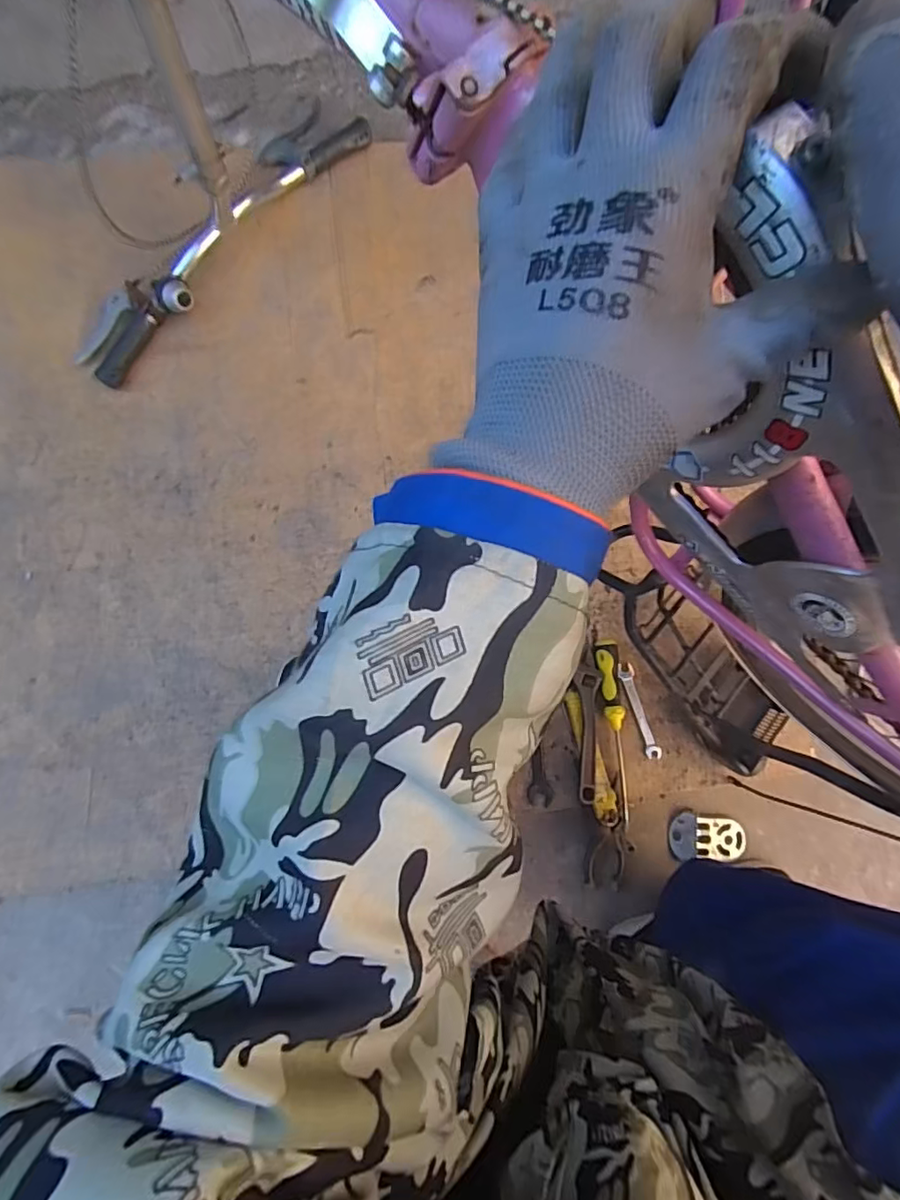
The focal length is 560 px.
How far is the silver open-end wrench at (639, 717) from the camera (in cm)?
76.3
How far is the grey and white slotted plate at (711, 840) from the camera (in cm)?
76.0
